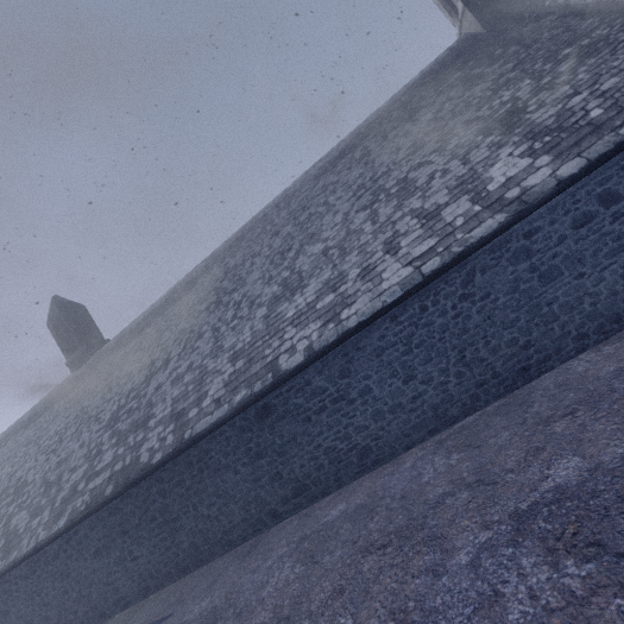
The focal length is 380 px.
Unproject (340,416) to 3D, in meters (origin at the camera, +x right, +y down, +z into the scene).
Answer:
(0.65, 2.36, 8.75)

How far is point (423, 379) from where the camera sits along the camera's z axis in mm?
8110

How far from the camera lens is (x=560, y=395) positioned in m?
6.26

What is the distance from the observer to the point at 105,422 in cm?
1391

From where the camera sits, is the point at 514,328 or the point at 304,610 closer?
the point at 304,610

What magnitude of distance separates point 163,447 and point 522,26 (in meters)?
15.7

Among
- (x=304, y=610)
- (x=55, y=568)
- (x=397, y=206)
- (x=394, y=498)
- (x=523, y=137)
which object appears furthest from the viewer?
(x=55, y=568)

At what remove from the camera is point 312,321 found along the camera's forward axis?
367 inches

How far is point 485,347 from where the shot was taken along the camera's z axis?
25.2 ft

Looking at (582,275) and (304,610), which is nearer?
(304,610)

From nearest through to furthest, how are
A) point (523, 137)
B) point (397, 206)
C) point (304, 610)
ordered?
point (304, 610) < point (523, 137) < point (397, 206)

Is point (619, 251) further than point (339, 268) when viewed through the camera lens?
No

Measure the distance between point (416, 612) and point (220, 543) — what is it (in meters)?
7.38

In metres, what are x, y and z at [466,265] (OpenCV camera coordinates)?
(3.15, -0.96, 7.64)

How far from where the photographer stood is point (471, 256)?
7.63 meters

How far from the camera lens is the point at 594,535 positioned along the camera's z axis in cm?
354

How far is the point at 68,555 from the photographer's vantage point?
1172 centimetres

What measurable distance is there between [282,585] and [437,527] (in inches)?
120

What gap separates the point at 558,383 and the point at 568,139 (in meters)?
4.77

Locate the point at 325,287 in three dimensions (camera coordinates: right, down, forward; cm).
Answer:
(34, -66, 978)

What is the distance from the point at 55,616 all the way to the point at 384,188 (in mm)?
16107

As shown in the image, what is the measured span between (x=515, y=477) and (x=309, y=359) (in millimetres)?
4645

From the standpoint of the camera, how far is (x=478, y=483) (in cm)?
551
